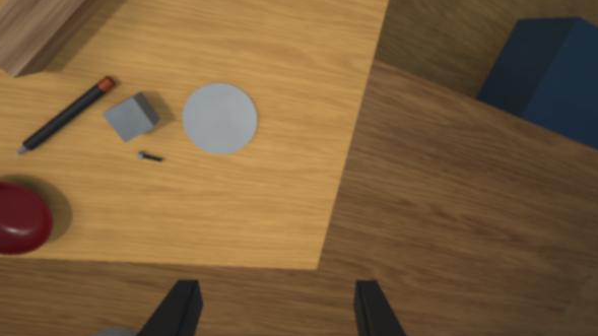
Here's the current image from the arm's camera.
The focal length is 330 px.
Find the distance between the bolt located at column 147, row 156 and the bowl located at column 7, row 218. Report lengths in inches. 7
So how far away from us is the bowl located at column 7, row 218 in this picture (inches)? 15
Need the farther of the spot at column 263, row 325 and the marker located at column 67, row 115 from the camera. spot at column 263, row 325
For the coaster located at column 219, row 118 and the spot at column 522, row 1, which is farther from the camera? spot at column 522, row 1
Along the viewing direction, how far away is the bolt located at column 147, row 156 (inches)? 15
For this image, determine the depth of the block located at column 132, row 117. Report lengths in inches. 13
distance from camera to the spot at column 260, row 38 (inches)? 15
